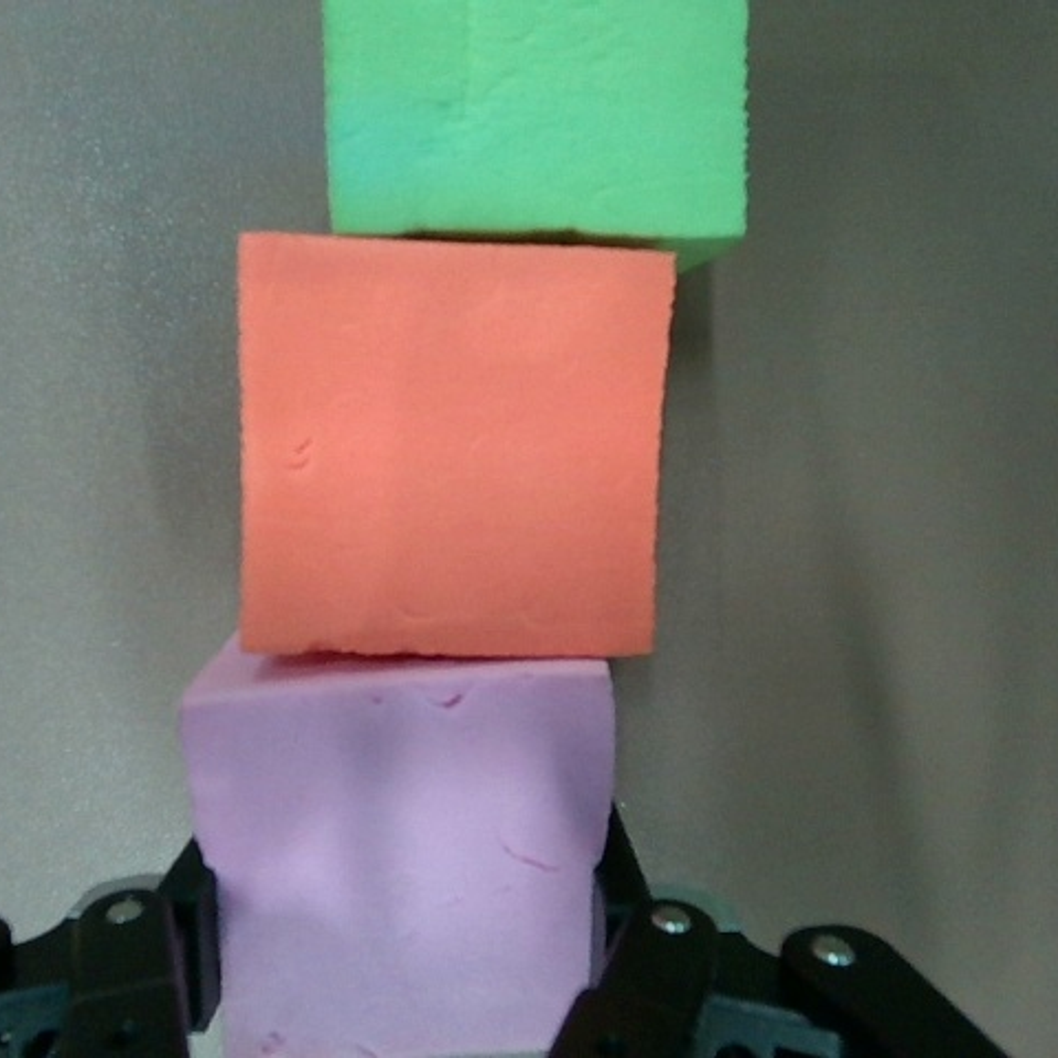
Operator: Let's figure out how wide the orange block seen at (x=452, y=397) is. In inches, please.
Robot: Close to 2.3 in.
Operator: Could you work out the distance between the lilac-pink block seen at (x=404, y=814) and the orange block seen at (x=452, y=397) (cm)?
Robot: That's roughly 5.9 cm.
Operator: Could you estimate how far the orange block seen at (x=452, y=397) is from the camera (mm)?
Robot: It's 119 mm away.
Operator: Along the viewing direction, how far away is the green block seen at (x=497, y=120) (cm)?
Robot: It's about 11.6 cm away.
